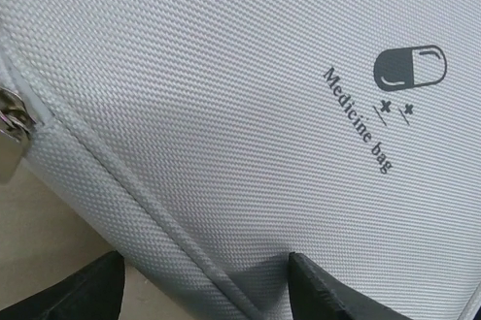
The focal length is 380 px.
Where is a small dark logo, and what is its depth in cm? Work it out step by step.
Location: (420, 66)
Opposite edges: (408, 47), (412, 88)
Size in pixels = √((412 - 408)² + (88 - 47)²) = 41 px
Real size ≈ 1.6 cm
Distance = focal length × real size / size in pixels = 380 × 1.6 / 41 = 14.8 cm
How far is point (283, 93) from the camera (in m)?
0.13
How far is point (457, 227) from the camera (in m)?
0.18
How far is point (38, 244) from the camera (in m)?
0.18
